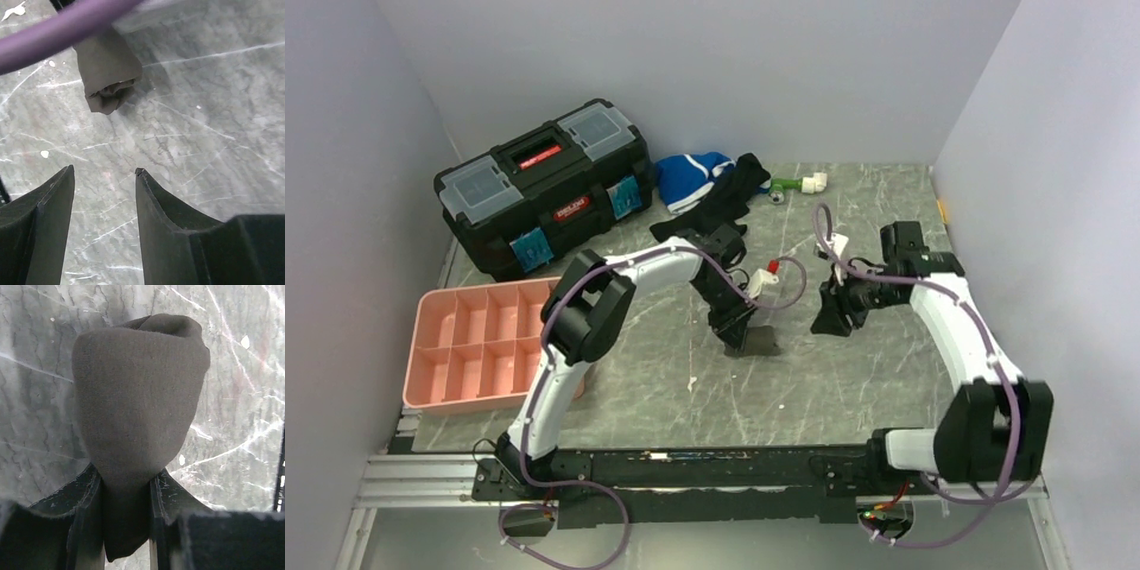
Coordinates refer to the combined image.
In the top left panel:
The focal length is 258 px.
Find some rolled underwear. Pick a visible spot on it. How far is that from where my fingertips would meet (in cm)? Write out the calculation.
Where the fingertips would meet: pixel (103, 173), depth ≈ 14.9 cm
Rolled underwear: pixel (109, 71), depth ≈ 22.3 cm
Forward = object depth − fingertip depth = 22.3 − 14.9 = 7.4 cm
Right of the fingertips ≈ 0.2 cm
Down from the fingertips ≈ -7.9 cm
Straight-line distance = √(forward² + right² + down²) = √(7.4² + 0.2² + (-7.9)²) = 10.8 cm
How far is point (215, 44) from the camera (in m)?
0.251
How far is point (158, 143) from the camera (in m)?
0.272
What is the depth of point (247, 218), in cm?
3.4
